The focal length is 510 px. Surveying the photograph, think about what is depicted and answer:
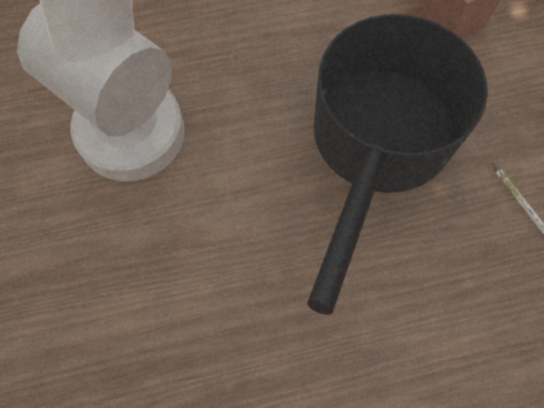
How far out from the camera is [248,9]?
2.193 ft

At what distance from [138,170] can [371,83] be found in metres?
0.29

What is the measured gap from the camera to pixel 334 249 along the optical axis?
426 millimetres

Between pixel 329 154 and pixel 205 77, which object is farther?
pixel 205 77

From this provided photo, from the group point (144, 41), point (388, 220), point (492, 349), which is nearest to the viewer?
point (144, 41)

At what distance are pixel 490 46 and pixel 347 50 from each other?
208mm

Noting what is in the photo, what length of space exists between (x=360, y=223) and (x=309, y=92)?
0.24m

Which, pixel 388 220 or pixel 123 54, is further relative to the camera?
pixel 388 220

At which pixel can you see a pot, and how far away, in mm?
(393, 109), 607 mm

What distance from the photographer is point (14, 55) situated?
0.64 metres

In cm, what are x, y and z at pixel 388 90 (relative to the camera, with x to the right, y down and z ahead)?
(14.1, -13.7, 61.6)

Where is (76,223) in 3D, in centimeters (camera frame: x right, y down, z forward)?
(-21.3, 2.2, 55.6)

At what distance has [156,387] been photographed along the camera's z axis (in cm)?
49.3

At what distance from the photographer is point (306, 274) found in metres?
0.54

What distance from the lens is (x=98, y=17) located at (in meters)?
0.40

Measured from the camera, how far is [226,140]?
23.43 inches

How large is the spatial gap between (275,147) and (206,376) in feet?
0.86

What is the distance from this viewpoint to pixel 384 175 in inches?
20.80
